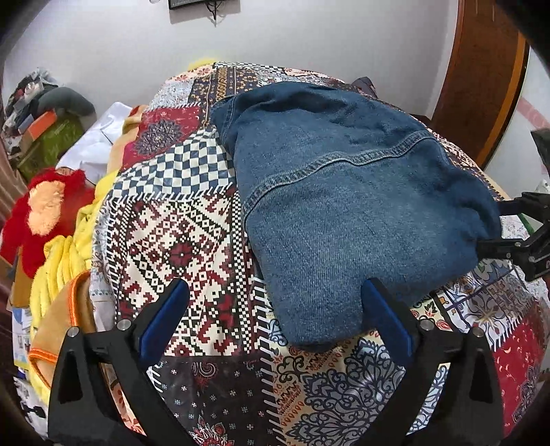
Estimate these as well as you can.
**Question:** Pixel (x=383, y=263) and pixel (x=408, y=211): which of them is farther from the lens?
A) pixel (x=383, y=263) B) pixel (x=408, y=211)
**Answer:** B

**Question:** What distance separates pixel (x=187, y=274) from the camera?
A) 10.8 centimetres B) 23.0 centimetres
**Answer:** B

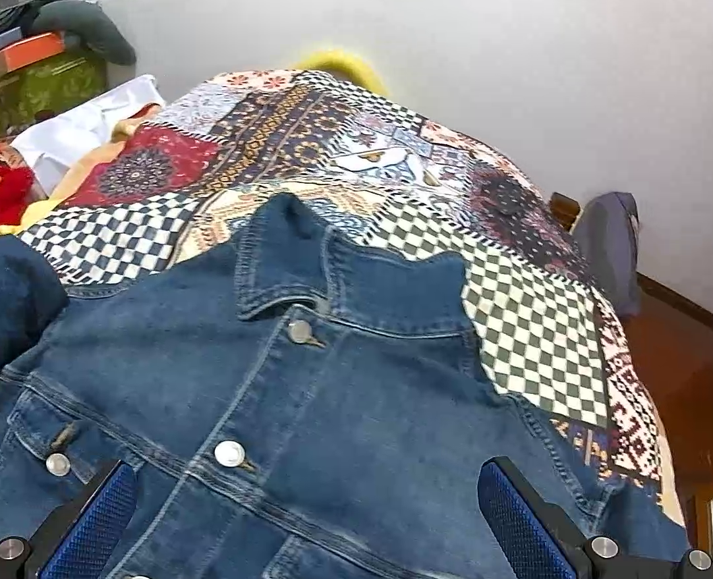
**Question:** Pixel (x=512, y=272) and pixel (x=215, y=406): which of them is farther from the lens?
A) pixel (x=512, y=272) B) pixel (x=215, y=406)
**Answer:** A

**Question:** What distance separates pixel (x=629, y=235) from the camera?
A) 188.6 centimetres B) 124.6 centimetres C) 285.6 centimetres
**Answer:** B

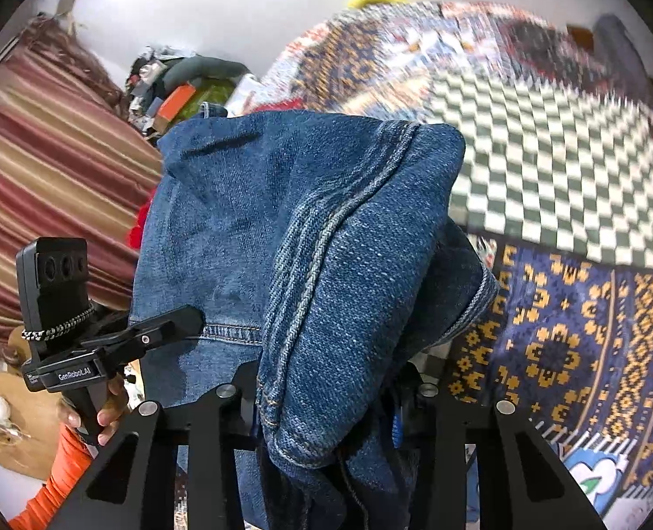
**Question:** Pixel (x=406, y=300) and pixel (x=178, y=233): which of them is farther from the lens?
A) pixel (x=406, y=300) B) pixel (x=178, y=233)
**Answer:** B

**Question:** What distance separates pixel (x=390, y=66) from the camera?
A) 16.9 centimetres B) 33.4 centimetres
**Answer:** B

